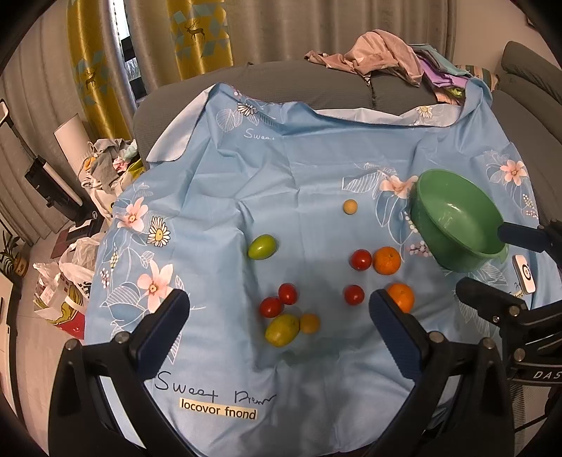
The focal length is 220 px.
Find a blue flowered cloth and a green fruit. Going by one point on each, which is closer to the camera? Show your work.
Blue flowered cloth: at (241, 168), depth ≈ 47.3 cm
Green fruit: at (262, 248), depth ≈ 31.7 cm
Depths: 31.7 < 47.3
Closer: green fruit
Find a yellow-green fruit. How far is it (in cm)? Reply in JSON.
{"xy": [283, 327], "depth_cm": 23.5}
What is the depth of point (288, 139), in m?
0.57
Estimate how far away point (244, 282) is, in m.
0.28
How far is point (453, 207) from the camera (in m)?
0.35
